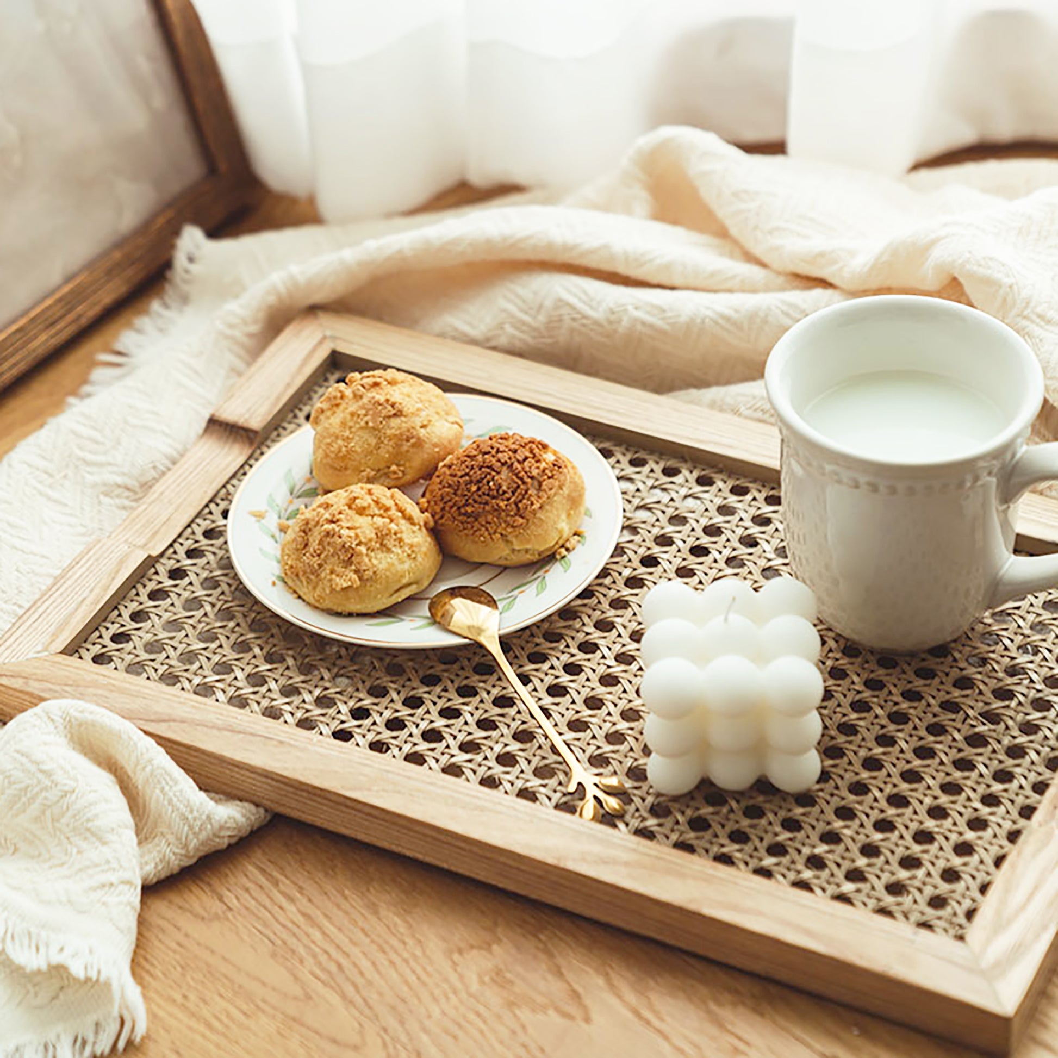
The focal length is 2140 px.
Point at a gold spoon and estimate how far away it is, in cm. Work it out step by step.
Position in the image: (485, 632)
Edges: (449, 589), (611, 814)
Apparent size = sqrt((611 - 449)^2 + (814 - 589)^2) = 277 px
Actual size: about 10.4 cm
Distance = focal length * actual size / apparent size = 2140 * 10.4 / 277 = 80.3 cm
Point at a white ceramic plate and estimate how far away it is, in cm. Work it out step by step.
Position in the image: (411, 612)
Edges: (231, 552), (618, 521)
Apparent size = sqrt((618 - 231)^2 + (552 - 521)^2) = 388 px
Actual size: about 15.2 cm
Distance = focal length * actual size / apparent size = 2140 * 15.2 / 388 = 83.8 cm
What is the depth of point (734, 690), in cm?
71.8
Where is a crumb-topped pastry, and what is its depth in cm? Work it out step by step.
Position in the image: (506, 499)
Edges: (423, 508), (582, 493)
Apparent size = sqrt((582 - 423)^2 + (508 - 493)^2) = 160 px
Actual size: about 6.1 cm
Distance = focal length * actual size / apparent size = 2140 * 6.1 / 160 = 81.6 cm
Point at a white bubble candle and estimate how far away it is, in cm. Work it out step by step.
Position in the image: (732, 685)
Edges: (728, 579), (734, 788)
Apparent size = sqrt((734 - 728)^2 + (788 - 579)^2) = 209 px
Actual size: about 7.2 cm
Distance = focal length * actual size / apparent size = 2140 * 7.2 / 209 = 73.7 cm
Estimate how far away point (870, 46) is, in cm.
100.5
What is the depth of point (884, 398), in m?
0.78
